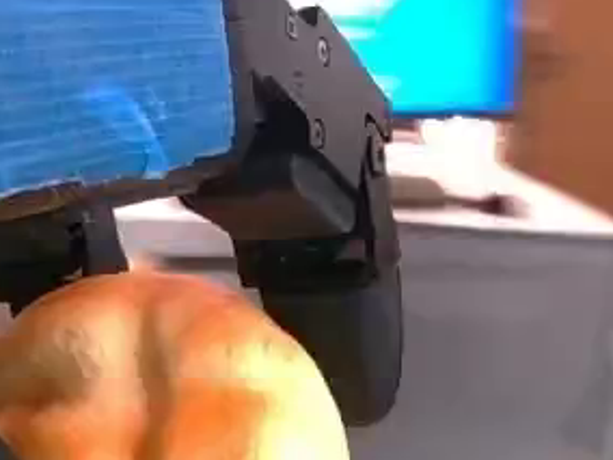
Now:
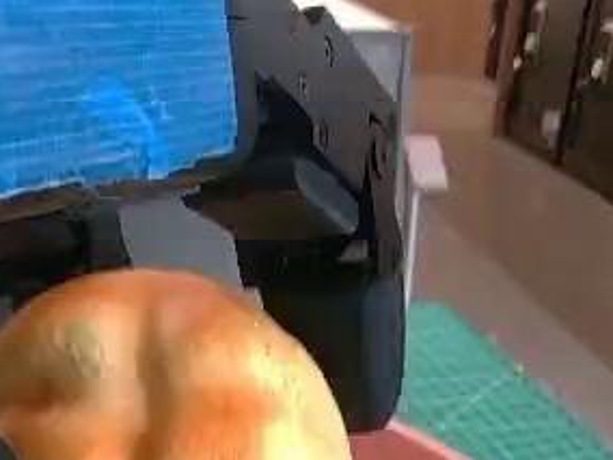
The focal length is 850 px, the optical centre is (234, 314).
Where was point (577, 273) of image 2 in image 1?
out of view
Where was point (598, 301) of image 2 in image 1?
out of view
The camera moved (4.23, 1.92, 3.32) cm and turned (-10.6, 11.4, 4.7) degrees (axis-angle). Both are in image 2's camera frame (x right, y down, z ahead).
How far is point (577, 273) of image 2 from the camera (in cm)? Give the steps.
Match in image 1: out of view, so can't triangulate
Depth by eye ≈ 225.2 cm
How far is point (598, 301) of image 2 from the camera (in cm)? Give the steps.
Match in image 1: out of view, so can't triangulate
Depth by eye ≈ 211.1 cm
